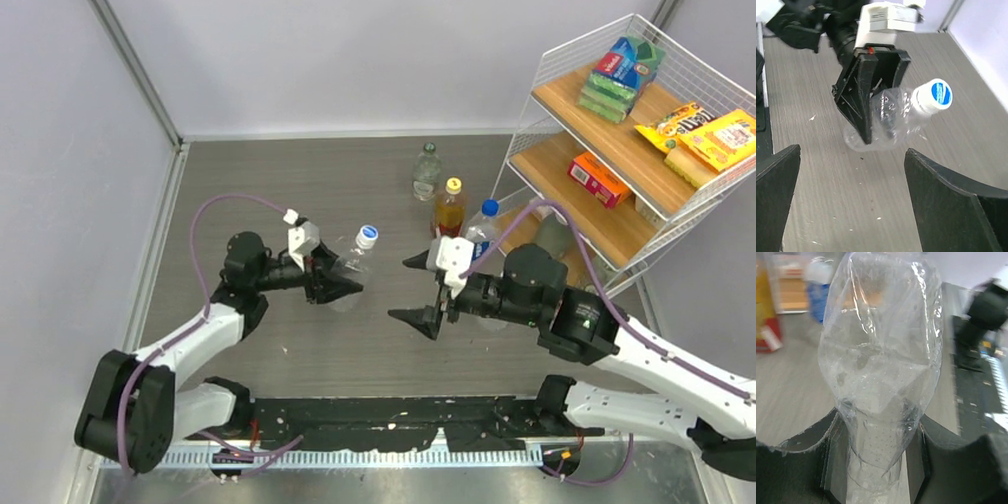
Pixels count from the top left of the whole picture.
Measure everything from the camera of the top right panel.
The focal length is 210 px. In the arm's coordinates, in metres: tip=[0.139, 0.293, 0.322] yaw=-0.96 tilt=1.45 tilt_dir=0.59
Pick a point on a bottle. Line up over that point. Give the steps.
Bottle: at (896, 123)
Going straight down, the gripper lands at: (826, 217)
Gap right in the image ≈ 0.059 m
Gap up in the image ≈ 0.063 m
Image right, in the arm's axes = (cos(yaw), sin(yaw)) = (cos(-0.96), sin(-0.96)) = (0.574, -0.819)
Image up, in the arm's axes = (-sin(yaw), cos(yaw)) = (0.819, 0.574)
Move = gap right × image right + gap up × image up = 0.059 × (0.574, -0.819) + 0.063 × (0.819, 0.574) = (0.085, -0.012) m
New position = tip + move = (0.139, 0.293) + (0.085, -0.012) = (0.224, 0.281) m
Length of the move = √(0.085² + (-0.012)²) = 0.086 m
Lined up to begin with (within 0.02 m)? 0.086 ≥ 0.02, so no
